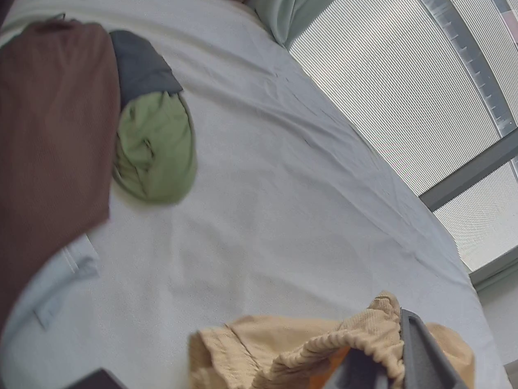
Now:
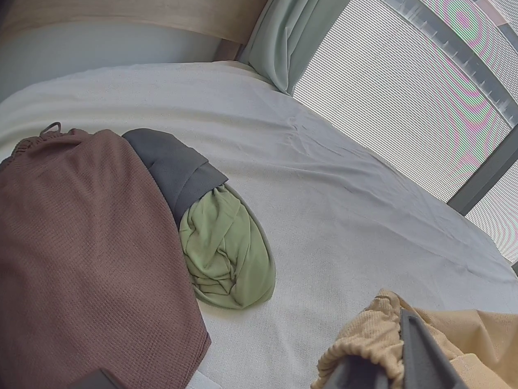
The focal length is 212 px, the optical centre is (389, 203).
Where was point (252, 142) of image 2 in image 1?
[225, 73]
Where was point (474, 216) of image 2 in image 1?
[441, 215]
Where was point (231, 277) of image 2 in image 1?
[147, 166]
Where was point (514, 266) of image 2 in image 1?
[470, 274]
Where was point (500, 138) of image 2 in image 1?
[487, 144]
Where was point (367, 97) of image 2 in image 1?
[362, 69]
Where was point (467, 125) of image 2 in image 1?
[456, 123]
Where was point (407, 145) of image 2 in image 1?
[391, 127]
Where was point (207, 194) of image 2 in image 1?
[156, 92]
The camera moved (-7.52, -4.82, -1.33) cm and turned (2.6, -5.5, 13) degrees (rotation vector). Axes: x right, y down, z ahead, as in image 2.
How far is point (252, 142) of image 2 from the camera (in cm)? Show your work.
In image 1: (225, 73)
Lens distortion: too large to triangulate
Depth ~ 39.6 cm
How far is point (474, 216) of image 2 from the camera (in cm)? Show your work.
In image 1: (441, 215)
Lens distortion: small
Corrected for the turn = (441, 215) rotated by (-2.6, 5.5, -13) degrees = (466, 210)
Disparity in x = 466 - 474 = -8 px, too small to triangulate
Depth ~ 151.4 cm
